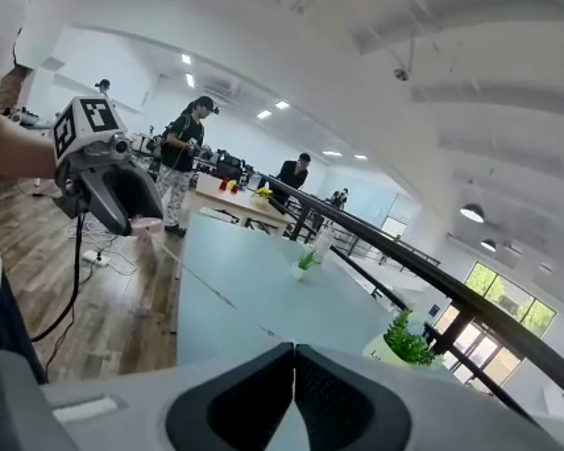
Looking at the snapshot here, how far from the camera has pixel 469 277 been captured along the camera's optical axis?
14.008 feet

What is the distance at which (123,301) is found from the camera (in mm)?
1074

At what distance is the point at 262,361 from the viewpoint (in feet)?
0.258

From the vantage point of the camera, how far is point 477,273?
13.437ft

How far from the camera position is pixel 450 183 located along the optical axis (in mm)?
4252

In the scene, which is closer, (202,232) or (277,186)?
(202,232)

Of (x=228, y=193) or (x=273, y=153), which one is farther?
(x=273, y=153)

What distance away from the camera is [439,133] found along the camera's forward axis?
11.077 ft

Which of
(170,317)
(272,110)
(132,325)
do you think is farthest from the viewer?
(272,110)

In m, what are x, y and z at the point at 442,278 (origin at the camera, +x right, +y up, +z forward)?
(0.643, -0.201, 0.640)

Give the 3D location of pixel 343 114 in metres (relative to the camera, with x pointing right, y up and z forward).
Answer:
(0.988, 1.878, 3.062)

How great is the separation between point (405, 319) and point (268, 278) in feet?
1.351

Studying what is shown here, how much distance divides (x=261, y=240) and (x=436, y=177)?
5151mm

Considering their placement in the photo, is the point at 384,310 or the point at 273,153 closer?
the point at 384,310

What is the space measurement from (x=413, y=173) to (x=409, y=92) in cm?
169.9

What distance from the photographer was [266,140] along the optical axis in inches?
222.69

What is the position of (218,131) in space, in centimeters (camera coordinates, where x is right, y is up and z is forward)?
(-180.4, 267.1, 536.1)

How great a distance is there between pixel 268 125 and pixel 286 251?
18.078ft

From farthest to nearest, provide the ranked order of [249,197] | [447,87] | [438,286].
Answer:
[447,87], [249,197], [438,286]

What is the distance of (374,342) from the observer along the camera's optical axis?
0.406 metres

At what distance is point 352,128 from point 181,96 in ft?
17.339

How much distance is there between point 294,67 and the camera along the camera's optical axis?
2.571 metres

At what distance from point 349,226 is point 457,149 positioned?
4266mm
